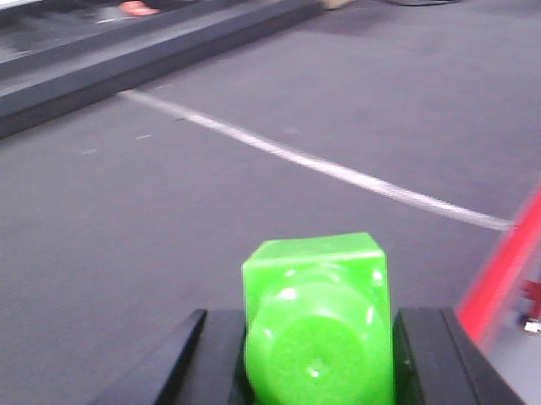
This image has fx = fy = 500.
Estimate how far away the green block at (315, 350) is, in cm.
10.0
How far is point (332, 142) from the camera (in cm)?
91.3
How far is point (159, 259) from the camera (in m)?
0.67
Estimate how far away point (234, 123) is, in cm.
98.7
